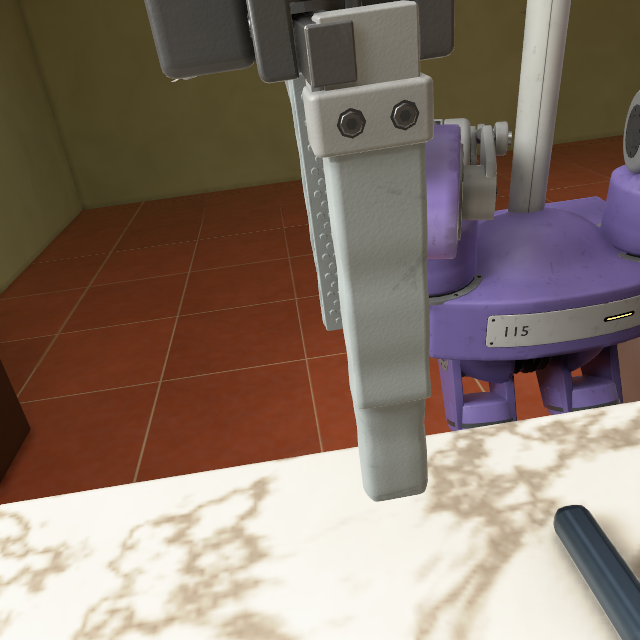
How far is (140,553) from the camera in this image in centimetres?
36.7

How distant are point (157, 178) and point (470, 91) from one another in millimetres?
2870

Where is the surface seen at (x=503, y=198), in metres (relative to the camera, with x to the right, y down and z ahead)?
(1.291, -0.854, 3.950)

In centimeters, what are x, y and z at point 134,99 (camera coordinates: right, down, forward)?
(-154.6, -183.8, 468.1)

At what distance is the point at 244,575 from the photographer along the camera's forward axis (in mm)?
343

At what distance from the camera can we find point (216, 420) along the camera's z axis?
201.6 cm

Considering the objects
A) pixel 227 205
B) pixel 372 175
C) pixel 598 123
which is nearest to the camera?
pixel 372 175

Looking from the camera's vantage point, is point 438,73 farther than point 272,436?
Yes

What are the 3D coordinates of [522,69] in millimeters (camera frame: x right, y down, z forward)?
(270, -334, 749)

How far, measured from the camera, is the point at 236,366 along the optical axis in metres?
2.332

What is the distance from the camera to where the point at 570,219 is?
823mm

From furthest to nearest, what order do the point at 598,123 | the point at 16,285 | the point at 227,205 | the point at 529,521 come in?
the point at 598,123, the point at 227,205, the point at 16,285, the point at 529,521

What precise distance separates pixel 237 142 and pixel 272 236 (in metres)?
1.570

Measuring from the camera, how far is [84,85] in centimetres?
459.4

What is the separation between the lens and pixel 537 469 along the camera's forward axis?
39.4cm

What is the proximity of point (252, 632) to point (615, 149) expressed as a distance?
544.1 cm

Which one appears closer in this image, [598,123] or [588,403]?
[588,403]

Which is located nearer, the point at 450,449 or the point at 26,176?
the point at 450,449

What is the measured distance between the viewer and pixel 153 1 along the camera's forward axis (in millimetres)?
119

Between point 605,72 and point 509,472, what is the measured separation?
5689mm

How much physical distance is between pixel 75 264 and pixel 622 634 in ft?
12.825

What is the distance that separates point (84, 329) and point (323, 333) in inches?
48.70

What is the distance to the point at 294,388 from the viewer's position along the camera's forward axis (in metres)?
2.141
